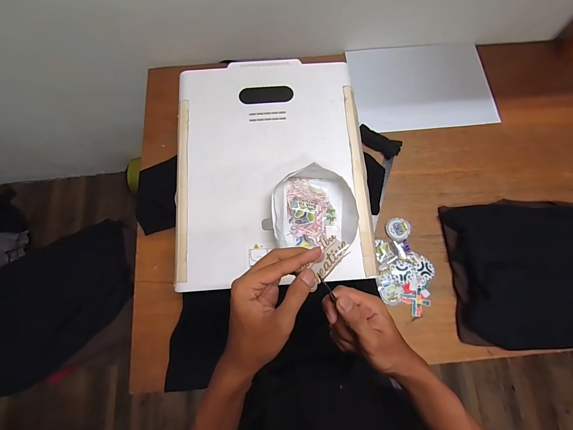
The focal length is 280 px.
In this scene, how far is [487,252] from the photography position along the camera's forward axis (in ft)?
2.251

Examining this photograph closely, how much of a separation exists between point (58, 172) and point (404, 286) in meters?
1.962

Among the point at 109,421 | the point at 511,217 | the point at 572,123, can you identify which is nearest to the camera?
the point at 511,217

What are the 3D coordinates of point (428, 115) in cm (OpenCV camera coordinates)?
(46.5, -32.7, 91.7)

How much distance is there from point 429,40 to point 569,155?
1.736ft

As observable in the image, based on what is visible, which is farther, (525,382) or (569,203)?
(525,382)

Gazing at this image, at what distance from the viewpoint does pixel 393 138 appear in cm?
79.4

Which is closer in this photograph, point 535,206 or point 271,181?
point 271,181

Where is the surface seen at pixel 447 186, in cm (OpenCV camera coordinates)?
(44.7, -7.9, 77.5)

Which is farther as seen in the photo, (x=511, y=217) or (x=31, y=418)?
(x=31, y=418)

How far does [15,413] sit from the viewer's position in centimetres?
131.2

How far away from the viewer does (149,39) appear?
0.922 meters

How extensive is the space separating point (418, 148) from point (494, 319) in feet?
1.529

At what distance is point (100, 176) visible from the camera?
162.1 centimetres

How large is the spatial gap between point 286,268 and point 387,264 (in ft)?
1.610

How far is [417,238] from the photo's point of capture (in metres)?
0.726

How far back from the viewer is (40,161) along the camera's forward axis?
1.612 meters

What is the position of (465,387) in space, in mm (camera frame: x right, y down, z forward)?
(849, 819, 1329)

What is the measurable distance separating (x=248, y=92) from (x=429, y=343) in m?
0.726

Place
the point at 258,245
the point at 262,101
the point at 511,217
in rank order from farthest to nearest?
the point at 511,217
the point at 262,101
the point at 258,245

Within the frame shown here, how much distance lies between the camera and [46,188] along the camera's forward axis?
1656 mm

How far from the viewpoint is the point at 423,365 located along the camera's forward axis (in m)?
0.333

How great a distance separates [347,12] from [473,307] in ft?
3.054
